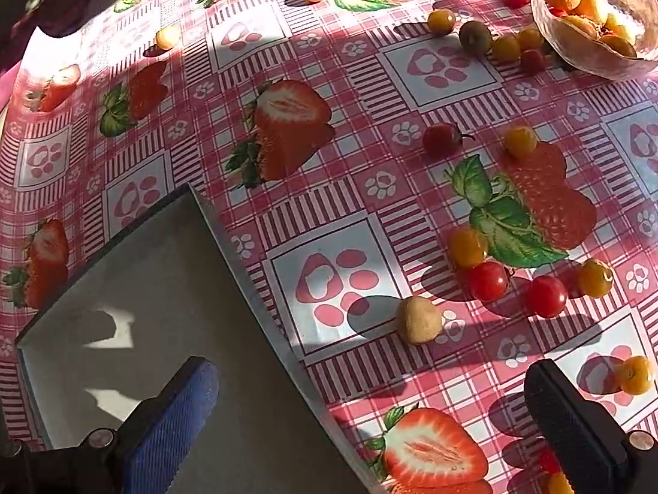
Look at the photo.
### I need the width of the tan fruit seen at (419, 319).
0.9 inches.

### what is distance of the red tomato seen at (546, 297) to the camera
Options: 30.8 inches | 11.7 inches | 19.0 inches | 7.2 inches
7.2 inches

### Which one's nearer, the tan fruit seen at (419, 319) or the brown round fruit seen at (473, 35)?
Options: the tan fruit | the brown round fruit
the tan fruit

